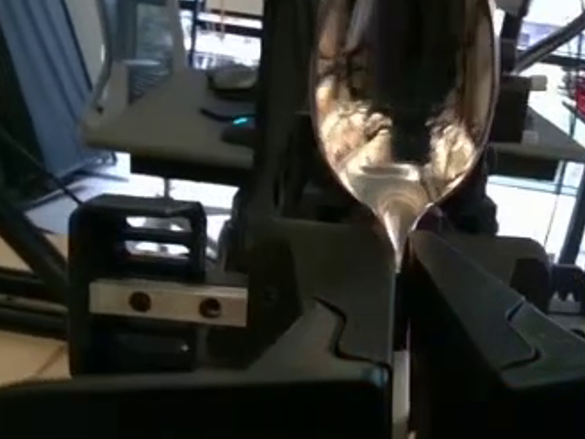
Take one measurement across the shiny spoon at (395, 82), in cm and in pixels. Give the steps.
Actual size ≈ 3.8 cm
Endpoints: (313, 82), (498, 82)
Size in pixels = 498 − 313 = 185 px
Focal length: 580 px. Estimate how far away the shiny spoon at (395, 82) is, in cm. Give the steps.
Distance = focal length × actual size / size in pixels = 580 × 3.8 / 185 = 11.9 cm
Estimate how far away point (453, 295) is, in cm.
7.6
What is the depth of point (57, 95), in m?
2.680
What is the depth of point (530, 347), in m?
0.063
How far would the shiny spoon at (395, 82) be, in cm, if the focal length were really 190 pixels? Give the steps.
Distance = focal length × actual size / size in pixels = 190 × 3.8 / 185 = 3.9 cm
